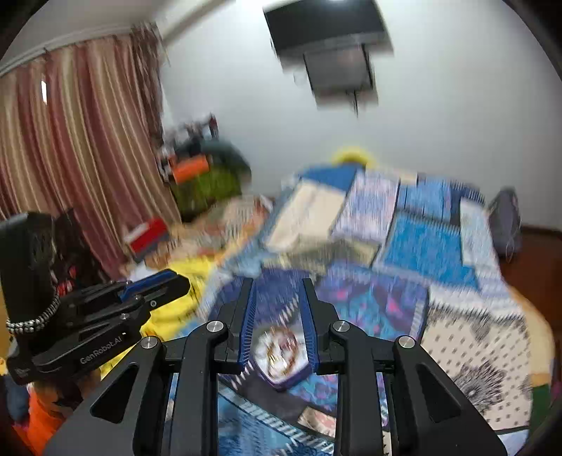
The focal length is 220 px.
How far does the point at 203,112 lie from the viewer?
1.694 meters

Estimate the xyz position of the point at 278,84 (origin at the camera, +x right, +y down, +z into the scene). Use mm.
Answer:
(29, -1050, 1285)

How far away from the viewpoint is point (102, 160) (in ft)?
4.340

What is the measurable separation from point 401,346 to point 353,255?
39.7cm

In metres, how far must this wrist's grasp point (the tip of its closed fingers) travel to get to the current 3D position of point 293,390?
0.202

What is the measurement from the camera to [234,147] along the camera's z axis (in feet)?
5.778

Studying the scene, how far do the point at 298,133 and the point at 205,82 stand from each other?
0.987 metres

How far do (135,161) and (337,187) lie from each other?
1.710 metres

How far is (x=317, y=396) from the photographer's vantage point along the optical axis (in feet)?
0.714

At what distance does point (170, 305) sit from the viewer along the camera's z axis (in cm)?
51.5

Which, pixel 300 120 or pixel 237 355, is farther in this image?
pixel 300 120

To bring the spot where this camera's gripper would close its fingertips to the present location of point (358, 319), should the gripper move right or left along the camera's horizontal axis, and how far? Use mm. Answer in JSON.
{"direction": "right", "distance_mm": 126}

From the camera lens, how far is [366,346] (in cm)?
6.8

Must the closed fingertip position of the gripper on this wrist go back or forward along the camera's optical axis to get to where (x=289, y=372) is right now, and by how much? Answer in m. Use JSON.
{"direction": "forward", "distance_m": 0.104}

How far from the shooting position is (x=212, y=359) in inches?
2.46

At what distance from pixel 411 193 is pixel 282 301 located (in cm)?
55.9

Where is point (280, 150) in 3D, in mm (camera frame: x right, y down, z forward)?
(50, -630, 1592)

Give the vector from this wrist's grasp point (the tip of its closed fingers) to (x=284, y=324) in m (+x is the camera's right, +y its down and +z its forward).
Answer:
(0.016, 0.109, 0.192)

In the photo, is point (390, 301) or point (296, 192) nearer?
point (390, 301)

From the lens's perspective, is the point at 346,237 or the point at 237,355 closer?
the point at 237,355

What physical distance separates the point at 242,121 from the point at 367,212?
1.392 m

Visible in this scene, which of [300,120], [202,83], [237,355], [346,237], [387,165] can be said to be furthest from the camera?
[202,83]

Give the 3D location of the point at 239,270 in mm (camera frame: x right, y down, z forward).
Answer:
(-81, 91, 509)

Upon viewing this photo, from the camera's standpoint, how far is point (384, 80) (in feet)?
3.093

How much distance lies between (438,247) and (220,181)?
1.606 meters

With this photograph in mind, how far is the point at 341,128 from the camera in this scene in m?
1.274

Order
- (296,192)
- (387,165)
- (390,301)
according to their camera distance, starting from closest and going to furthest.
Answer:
(390,301) → (296,192) → (387,165)
